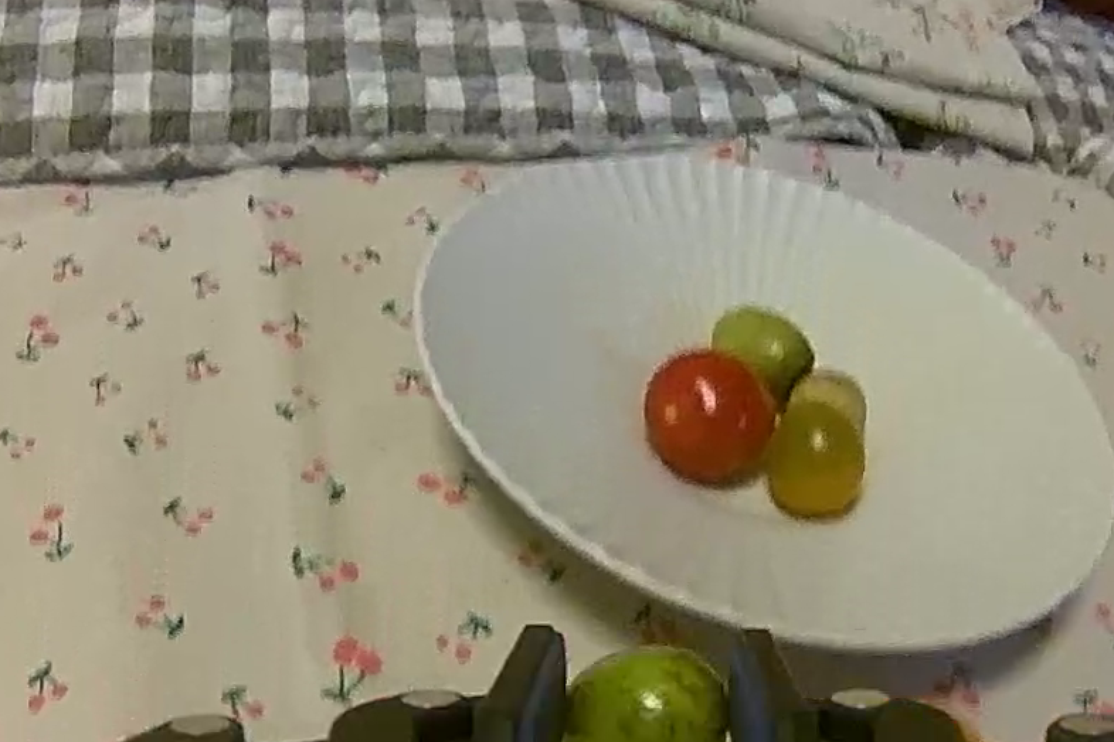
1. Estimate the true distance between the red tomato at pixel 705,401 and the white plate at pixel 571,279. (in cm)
6.9
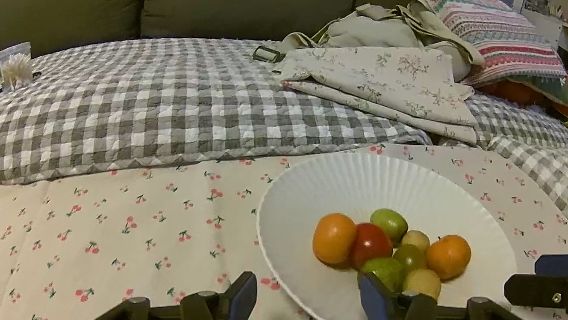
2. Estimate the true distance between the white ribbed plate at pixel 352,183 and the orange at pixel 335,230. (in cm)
9.1
